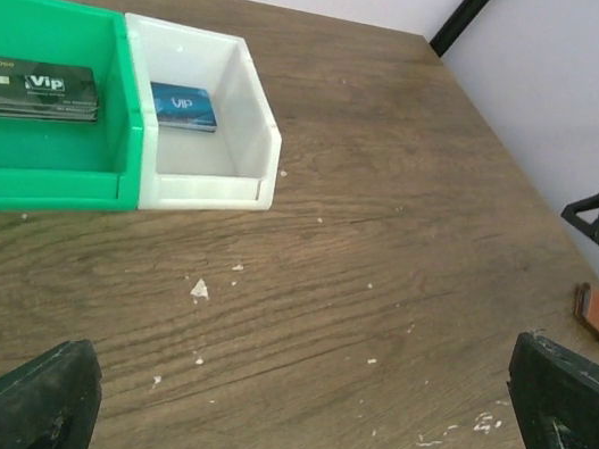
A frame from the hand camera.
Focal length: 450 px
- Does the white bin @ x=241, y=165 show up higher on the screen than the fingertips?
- Yes.
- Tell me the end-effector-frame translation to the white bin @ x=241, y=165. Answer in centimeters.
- Move 6.2 cm left, 8.3 cm down and 35.1 cm forward.
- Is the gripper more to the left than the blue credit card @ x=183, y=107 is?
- No.
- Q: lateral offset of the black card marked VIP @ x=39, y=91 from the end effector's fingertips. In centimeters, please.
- About 23.3 cm left.
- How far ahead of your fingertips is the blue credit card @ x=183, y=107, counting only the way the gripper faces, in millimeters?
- 394 mm in the pointing direction.
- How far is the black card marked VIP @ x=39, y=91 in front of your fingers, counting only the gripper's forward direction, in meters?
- Something like 0.322 m.
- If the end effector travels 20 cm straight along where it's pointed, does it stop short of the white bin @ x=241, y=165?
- Yes.
